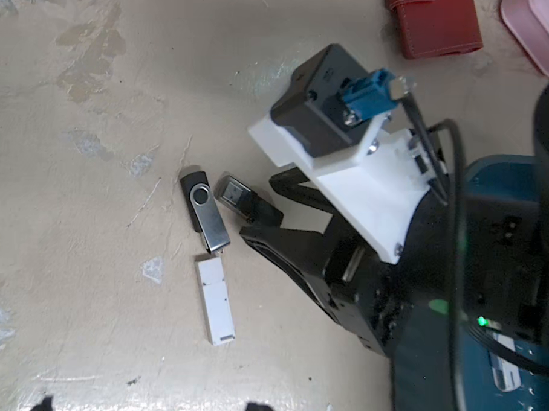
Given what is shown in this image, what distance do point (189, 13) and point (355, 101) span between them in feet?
0.61

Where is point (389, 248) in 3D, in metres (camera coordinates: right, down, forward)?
(0.049, 0.018, 0.210)

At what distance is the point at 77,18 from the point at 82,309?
190 millimetres

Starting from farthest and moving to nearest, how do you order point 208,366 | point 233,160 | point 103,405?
point 233,160 > point 208,366 > point 103,405

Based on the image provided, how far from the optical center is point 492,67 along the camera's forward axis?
0.44 meters

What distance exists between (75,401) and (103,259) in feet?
0.28

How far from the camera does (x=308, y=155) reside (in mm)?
191

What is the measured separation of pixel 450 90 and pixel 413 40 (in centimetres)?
6.0

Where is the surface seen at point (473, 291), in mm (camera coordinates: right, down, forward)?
(79, 34, 203)

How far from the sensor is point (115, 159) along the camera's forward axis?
264 mm

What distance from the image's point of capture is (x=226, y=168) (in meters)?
0.30

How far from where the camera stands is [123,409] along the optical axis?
0.836ft

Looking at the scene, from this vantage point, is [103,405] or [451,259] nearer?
[451,259]

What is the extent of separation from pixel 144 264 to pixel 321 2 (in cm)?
24.8

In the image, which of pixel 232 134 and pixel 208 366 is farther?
pixel 232 134

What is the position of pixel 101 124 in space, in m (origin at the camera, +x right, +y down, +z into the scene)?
(-0.119, -0.053, 0.261)

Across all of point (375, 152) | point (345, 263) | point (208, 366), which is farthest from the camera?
point (208, 366)

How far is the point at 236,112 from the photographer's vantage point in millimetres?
311

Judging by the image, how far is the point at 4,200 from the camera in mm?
227

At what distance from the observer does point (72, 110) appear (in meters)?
0.25

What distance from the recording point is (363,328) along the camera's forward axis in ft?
0.72

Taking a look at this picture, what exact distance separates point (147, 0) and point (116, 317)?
0.21m

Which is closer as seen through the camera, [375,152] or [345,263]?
[375,152]
